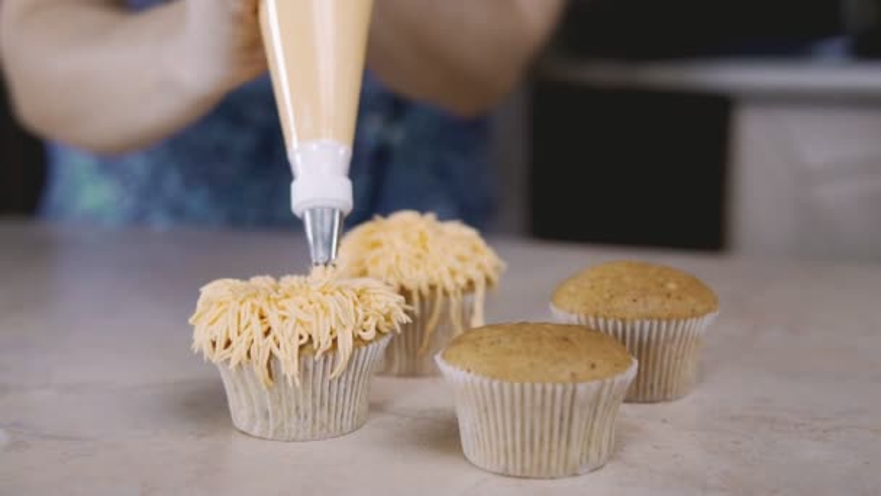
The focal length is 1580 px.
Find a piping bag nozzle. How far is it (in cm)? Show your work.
Position in the image: (322, 234)
Opposite edges: (322, 208), (323, 264)
Size in pixels = sqrt((323 - 322)^2 + (264 - 208)^2) = 56 px
Real size: about 2.1 cm
Distance = focal length * real size / size in pixels = 1580 * 2.1 / 56 = 59.2 cm
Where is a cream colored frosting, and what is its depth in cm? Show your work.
Position in the image: (291, 318)
Opposite edges: (193, 329), (404, 309)
Size in pixels = sqrt((404 - 193)^2 + (329 - 309)^2) = 212 px
Real size: about 7.7 cm
Distance = focal length * real size / size in pixels = 1580 * 7.7 / 212 = 57.4 cm
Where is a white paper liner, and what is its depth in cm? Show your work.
Position in the image: (536, 422)
Opposite edges: (458, 418), (613, 427)
Size in pixels = sqrt((613 - 458)^2 + (427 - 418)^2) = 155 px
Real size: about 5.4 cm
Distance = focal length * real size / size in pixels = 1580 * 5.4 / 155 = 55.0 cm
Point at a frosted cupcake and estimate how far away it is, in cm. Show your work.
Position in the image: (297, 348)
Opposite edges: (193, 348), (387, 342)
Size in pixels = sqrt((387 - 193)^2 + (348 - 342)^2) = 194 px
Real size: about 7.1 cm
Distance = focal length * real size / size in pixels = 1580 * 7.1 / 194 = 57.8 cm
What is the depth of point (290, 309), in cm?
57.1
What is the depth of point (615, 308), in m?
0.616
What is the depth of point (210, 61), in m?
0.698
